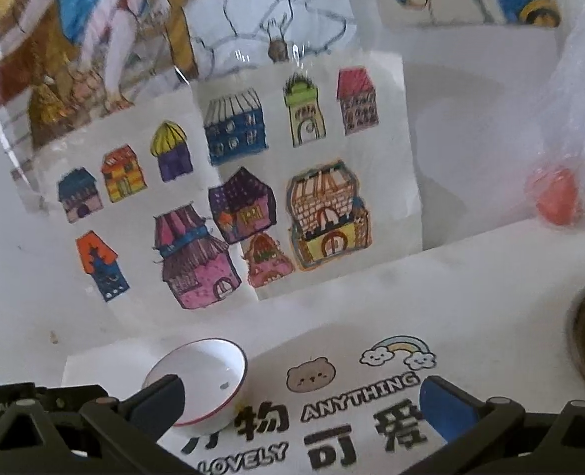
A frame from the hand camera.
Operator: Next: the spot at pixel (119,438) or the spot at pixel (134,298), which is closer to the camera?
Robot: The spot at pixel (119,438).
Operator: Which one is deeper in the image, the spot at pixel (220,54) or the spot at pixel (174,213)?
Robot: The spot at pixel (174,213).
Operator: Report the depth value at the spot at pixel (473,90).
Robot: 34.0 cm.
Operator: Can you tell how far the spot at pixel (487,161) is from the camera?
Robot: 37.0 cm.
